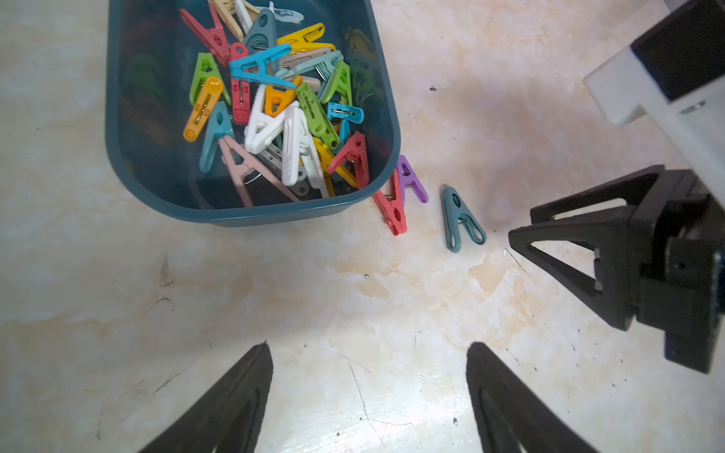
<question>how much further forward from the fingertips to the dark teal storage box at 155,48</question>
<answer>Around 143 mm.</answer>
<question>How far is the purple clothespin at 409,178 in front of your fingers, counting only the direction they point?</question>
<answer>Around 161 mm.</answer>
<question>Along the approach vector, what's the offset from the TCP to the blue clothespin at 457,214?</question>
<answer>Around 148 mm.</answer>
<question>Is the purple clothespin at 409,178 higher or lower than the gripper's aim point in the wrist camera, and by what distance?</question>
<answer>15 mm up.</answer>
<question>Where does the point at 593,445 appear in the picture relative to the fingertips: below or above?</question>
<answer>Below.</answer>
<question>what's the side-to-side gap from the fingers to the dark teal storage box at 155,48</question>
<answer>144 mm to the left.</answer>
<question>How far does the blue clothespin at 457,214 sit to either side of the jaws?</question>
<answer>86 mm to the right.</answer>
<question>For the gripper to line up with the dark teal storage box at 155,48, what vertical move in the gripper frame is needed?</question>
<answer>108 mm up.</answer>
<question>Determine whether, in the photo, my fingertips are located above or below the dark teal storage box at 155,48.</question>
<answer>Below.</answer>
